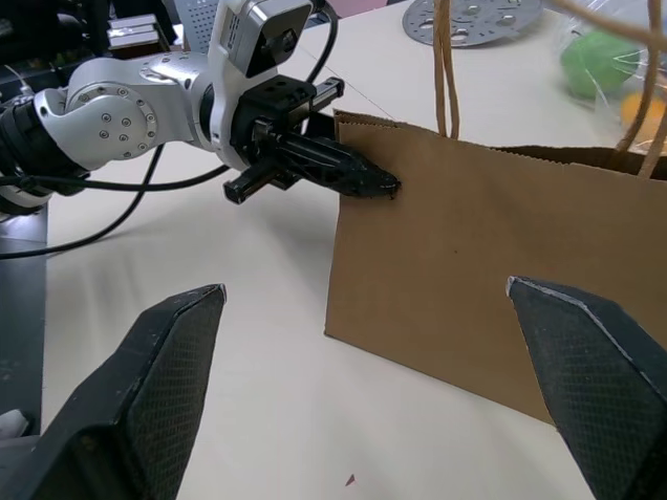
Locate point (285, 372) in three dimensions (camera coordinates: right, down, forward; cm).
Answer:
(-3.2, 8.2, 27.6)

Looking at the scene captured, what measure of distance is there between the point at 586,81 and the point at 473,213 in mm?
303

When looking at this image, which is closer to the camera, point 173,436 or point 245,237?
point 173,436

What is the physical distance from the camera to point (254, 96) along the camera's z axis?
0.772 ft

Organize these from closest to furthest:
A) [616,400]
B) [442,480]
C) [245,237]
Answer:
[616,400] < [442,480] < [245,237]

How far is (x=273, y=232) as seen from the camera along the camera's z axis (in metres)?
0.357

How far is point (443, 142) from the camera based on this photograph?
0.651 ft

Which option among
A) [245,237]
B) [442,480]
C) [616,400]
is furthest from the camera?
[245,237]

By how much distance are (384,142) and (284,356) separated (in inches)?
6.23

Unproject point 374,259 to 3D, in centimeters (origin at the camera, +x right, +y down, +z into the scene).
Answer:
(2.5, 0.6, 24.6)

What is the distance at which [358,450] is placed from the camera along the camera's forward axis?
0.240 metres

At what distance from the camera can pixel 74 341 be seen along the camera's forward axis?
31.0 centimetres

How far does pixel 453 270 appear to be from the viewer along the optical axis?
22.4 cm

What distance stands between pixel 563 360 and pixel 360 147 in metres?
0.167

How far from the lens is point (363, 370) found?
0.272m

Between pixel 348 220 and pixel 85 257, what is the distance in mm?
258

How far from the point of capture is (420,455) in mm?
235

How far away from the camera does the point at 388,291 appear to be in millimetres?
251

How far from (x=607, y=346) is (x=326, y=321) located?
0.737 ft

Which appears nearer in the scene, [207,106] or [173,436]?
[173,436]

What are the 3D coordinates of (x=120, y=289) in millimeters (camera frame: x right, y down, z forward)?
(-175, 33, 335)

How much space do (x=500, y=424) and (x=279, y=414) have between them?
0.133 m

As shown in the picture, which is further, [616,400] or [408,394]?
[408,394]
